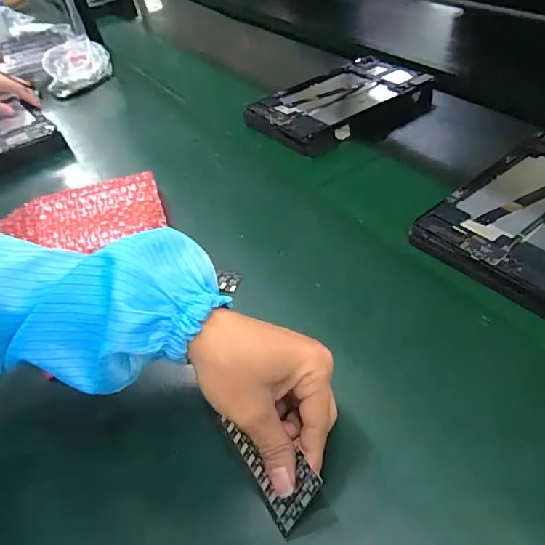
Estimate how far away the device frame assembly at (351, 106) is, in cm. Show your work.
Opposite edges: (272, 138), (427, 74)
True size ≈ 24.2 cm
Apparent size = √((427 − 272)² + (138 − 74)²) = 168 px
Focal length ≈ 460 px
Depth = focal length × true size / apparent size = 460 × 24.2 / 168 = 66.3 cm
